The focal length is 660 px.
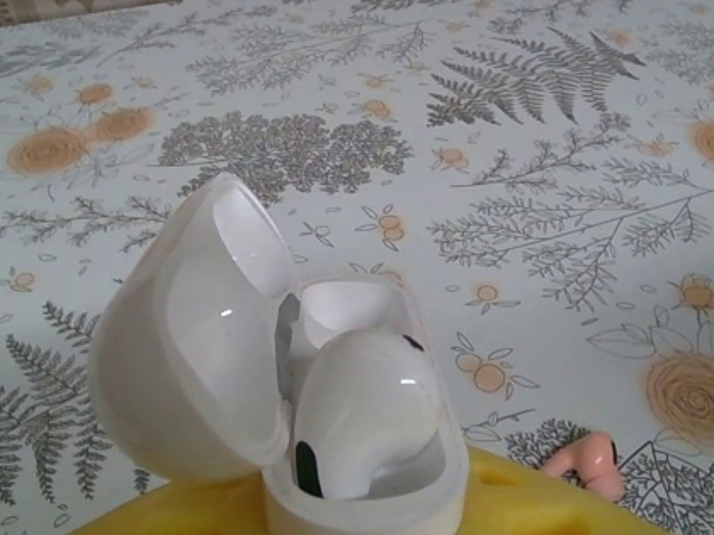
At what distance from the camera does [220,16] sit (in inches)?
17.76

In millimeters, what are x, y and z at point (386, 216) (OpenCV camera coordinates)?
(14, -24, 315)

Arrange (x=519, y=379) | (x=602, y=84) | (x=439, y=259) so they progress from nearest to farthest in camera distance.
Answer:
(x=519, y=379) → (x=439, y=259) → (x=602, y=84)

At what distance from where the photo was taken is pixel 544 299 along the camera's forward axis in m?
0.281

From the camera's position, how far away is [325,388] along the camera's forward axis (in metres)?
0.067

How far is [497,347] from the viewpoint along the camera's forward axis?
10.41 inches

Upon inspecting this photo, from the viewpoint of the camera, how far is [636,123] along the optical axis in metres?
0.368

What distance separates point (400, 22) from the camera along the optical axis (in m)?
0.445

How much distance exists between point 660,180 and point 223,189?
29.9 cm

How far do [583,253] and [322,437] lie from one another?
25.8cm

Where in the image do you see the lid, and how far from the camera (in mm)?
(181,360), 59 mm

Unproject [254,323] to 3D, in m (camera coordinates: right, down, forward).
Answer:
(-0.012, 0.006, 0.077)

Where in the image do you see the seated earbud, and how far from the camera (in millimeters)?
(368,418), 65 millimeters

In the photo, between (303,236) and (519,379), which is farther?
(303,236)

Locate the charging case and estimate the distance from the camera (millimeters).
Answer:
[359, 529], 60 millimeters

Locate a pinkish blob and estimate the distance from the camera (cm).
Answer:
(583,466), 22.0 cm

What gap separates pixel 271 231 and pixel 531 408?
6.79 inches

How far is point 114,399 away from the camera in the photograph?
6.0cm

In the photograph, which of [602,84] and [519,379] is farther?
[602,84]

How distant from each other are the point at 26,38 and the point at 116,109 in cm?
11.7

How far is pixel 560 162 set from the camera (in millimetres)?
344
